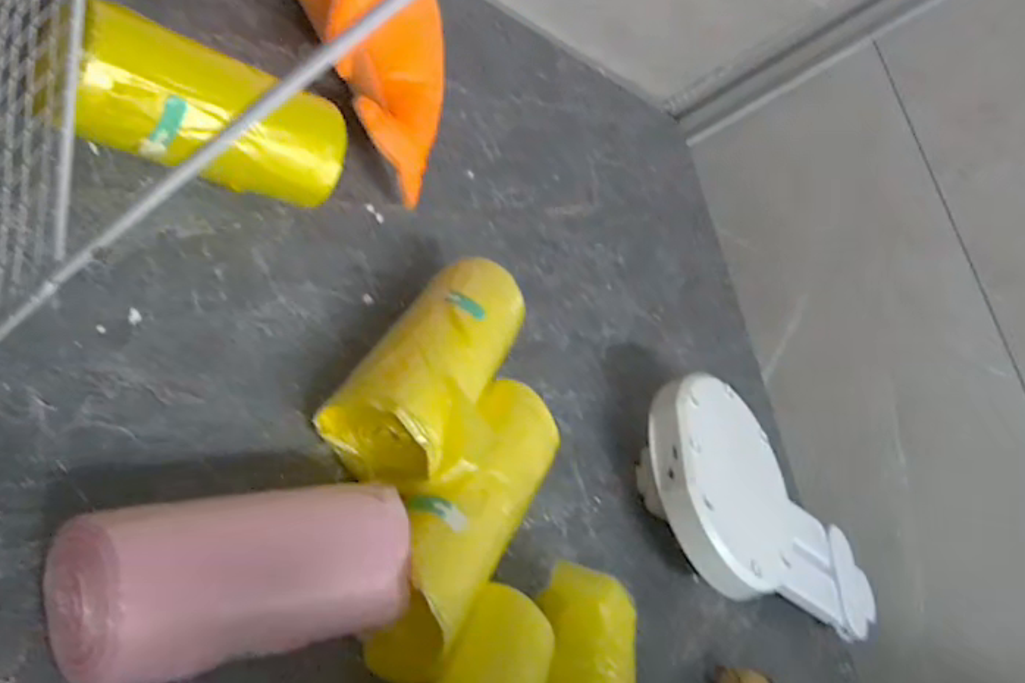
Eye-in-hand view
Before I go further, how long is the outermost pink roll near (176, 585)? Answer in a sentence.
The longest side of the outermost pink roll near (176, 585) is approximately 13.1 cm.
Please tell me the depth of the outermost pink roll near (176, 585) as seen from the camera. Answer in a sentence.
The estimated depth of the outermost pink roll near (176, 585) from the camera is 30.4 cm.
